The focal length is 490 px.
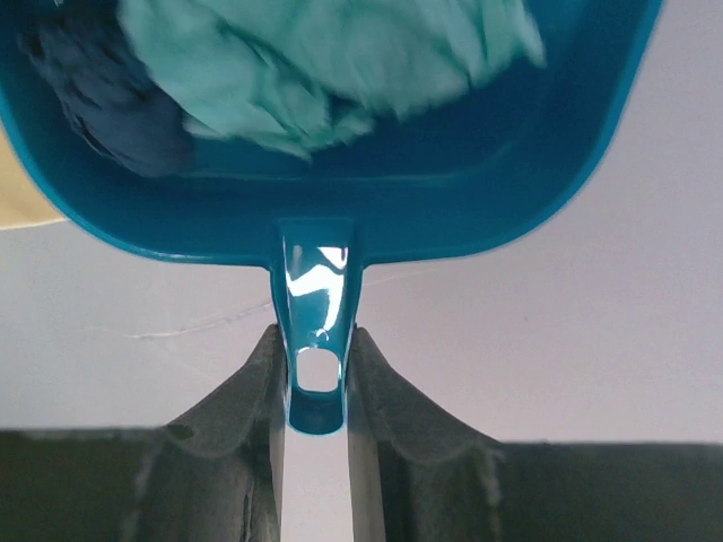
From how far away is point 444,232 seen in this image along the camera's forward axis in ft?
0.35

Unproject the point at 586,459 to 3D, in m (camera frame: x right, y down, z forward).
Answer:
(0.015, 0.013, 0.035)

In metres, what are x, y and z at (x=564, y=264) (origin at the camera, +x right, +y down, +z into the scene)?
(0.067, -0.002, 0.166)

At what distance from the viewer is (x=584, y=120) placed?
97 millimetres

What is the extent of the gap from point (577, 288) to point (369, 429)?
0.12 m

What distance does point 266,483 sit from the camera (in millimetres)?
72

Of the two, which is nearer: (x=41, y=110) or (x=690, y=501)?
(x=690, y=501)

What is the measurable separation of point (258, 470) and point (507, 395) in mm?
140

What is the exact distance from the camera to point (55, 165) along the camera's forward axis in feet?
0.29

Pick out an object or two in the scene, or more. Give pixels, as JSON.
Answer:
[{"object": "navy scrap", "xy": [106, 90]}, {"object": "cyan scrap", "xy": [327, 57]}]

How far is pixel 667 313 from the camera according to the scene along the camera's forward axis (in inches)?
6.11

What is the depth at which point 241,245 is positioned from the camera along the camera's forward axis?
0.10m

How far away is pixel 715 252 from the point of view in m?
0.15

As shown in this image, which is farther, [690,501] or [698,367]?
[698,367]

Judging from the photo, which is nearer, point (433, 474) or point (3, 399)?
point (433, 474)

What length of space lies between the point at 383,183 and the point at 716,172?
0.10 m

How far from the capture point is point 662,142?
147 mm

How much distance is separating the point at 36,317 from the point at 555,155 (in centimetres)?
38.4
